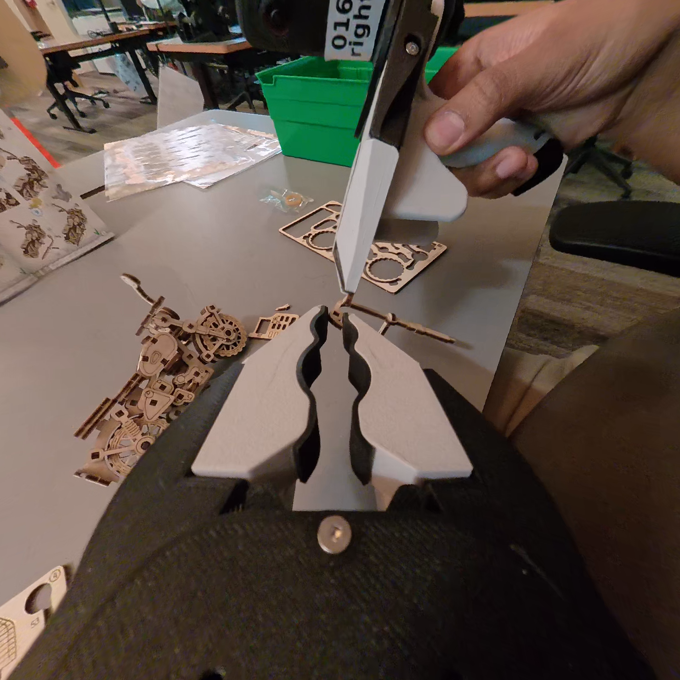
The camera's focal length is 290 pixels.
**In this photo, does the grey table at column 221, row 250 lie less than 6 in from the point the shot was taken from? (yes/no)**
no

**What's the distance from my viewpoint to the point at column 182, row 49? No need to be exact.**
68 in

**Quick one: depth of the point at column 625, row 165? No need to be exact.**
72 in

**Taking depth into account, what's the distance between the point at column 625, row 165 and the grey table at column 221, row 250? No need to be exact.**
105 in

**how far the point at column 651, row 228 from the point at column 182, row 49
No need to be exact.**
100 in

**please estimate depth for the point at column 135, row 310
No need to be exact.**
10 in

